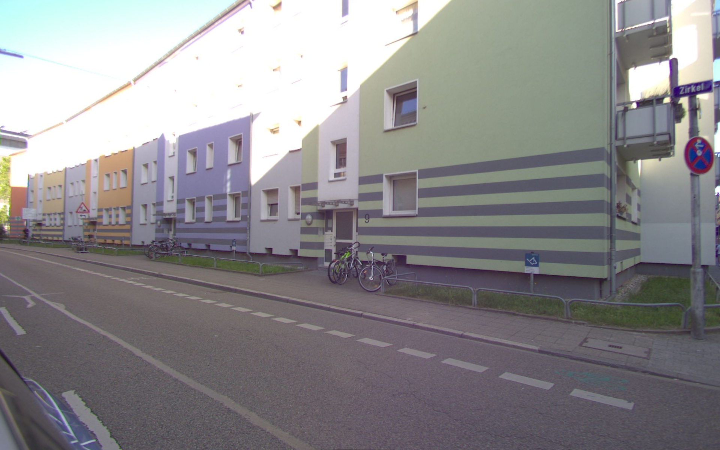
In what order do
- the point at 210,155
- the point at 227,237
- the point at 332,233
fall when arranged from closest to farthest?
the point at 332,233 < the point at 227,237 < the point at 210,155

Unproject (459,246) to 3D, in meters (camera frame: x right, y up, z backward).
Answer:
(2.87, -0.62, -10.26)

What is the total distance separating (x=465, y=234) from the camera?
400 inches

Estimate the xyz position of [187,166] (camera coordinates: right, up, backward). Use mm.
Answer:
(-9682, 3220, -21735)

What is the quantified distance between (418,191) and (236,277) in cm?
670

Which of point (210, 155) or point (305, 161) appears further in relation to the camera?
point (210, 155)

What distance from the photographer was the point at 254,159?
17.1 m

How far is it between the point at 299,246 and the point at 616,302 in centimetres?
1032

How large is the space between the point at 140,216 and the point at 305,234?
17663 mm

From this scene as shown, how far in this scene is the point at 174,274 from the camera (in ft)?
45.6

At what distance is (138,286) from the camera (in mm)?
11284

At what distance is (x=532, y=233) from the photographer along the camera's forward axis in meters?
9.04

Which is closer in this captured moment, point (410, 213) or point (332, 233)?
point (410, 213)

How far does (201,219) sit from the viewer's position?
20.3 m

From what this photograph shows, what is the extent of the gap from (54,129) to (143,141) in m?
22.0

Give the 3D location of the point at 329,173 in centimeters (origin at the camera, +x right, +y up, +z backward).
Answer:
(-94, 180, -1385)

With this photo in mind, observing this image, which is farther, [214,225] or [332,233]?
[214,225]

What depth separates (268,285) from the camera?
443 inches

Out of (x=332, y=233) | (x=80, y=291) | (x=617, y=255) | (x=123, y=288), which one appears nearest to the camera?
(x=617, y=255)

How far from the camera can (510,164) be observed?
9.41 meters

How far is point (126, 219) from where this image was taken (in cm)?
2788

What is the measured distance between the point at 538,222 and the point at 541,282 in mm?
1418

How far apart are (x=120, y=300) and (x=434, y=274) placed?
805 centimetres
